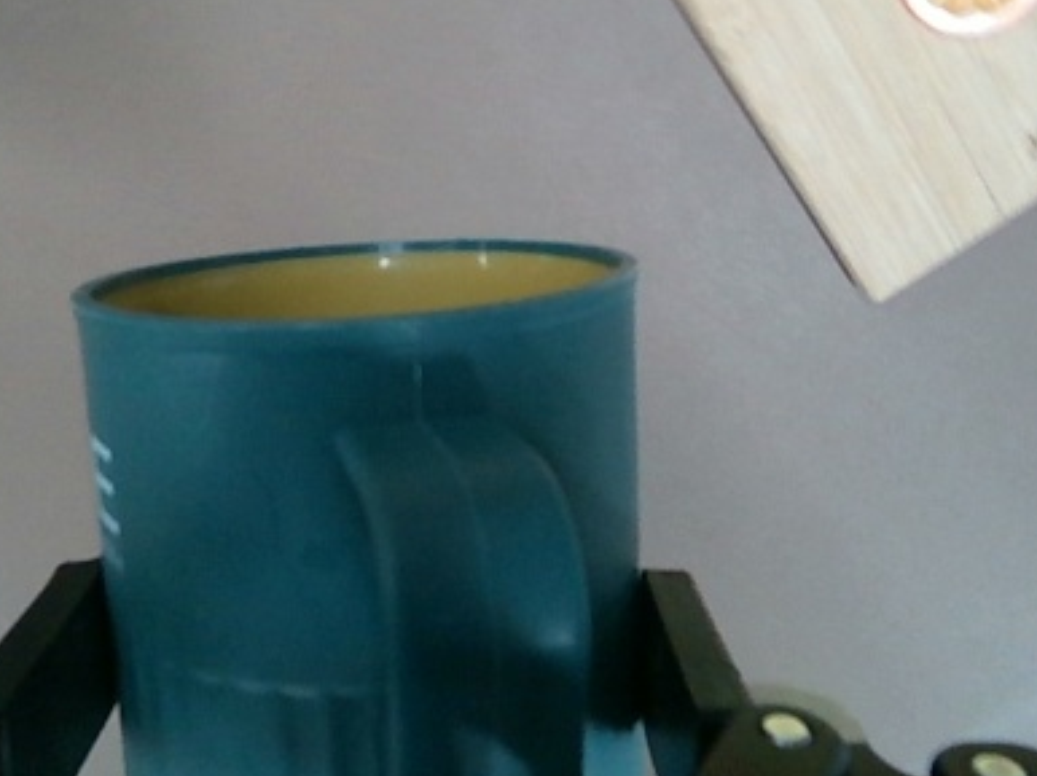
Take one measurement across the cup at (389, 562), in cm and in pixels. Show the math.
True span ≈ 6.7 cm
Endpoints: (105, 567), (634, 558)
Span in the image = √((634 − 105)² + (567 − 558)²) = 529 px
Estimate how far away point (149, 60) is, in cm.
40.1
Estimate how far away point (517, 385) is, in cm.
11.8
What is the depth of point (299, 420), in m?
0.112
